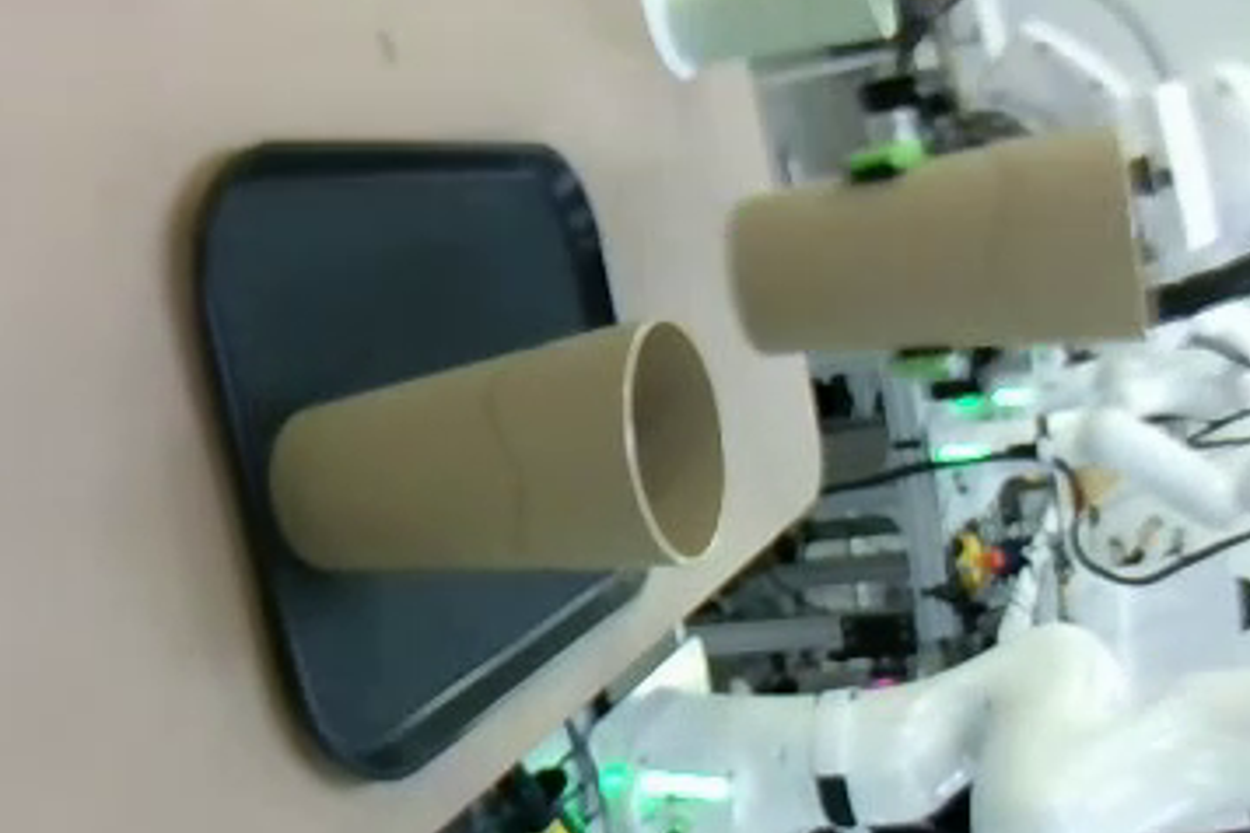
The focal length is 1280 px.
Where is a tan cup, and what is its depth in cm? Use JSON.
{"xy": [561, 456], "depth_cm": 40.6}
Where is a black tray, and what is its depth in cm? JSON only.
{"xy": [358, 264], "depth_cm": 54.4}
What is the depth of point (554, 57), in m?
0.736
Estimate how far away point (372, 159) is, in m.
0.545
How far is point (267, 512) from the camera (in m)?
0.475
